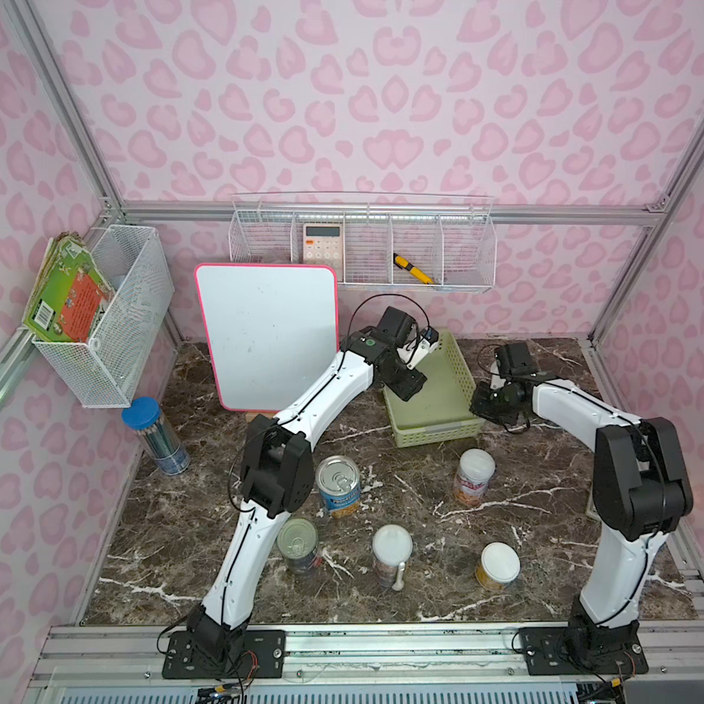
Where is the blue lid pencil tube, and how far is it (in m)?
(144, 415), 0.830 m
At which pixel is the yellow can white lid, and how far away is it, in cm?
(392, 544), 73.8 cm
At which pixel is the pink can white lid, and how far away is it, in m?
(477, 466), 0.849 m
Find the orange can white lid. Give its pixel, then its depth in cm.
(498, 567), 77.7 cm
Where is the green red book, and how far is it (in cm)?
(70, 289), 74.3 cm
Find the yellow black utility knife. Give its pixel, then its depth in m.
(402, 262), 1.008 m
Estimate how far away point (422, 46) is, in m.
0.767
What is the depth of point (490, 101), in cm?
83.2
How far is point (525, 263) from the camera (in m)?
1.093
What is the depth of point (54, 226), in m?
0.803
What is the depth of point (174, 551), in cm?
86.7
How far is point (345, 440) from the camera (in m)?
1.027
